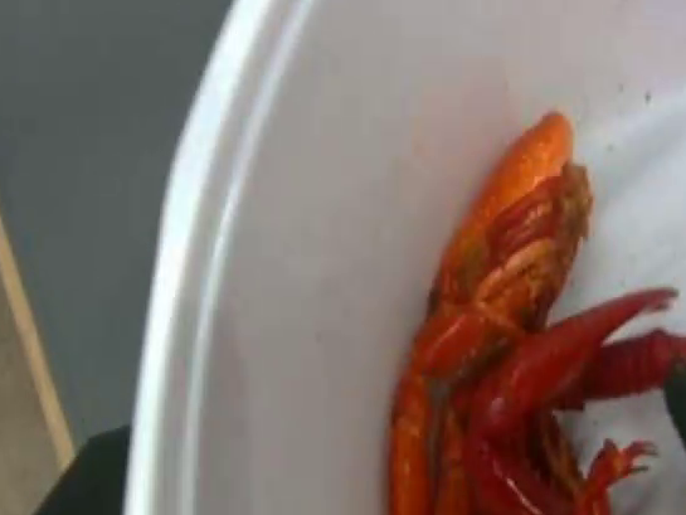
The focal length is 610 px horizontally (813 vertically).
distance camera to pixel (258, 118): 9.1 cm.
pixel (653, 278) z-depth: 16.2 cm.
deeper of pixel (115, 71) and pixel (220, 112): Pixel (115, 71).
3D distance between pixel (258, 118) and pixel (79, 367): 10.4 cm.
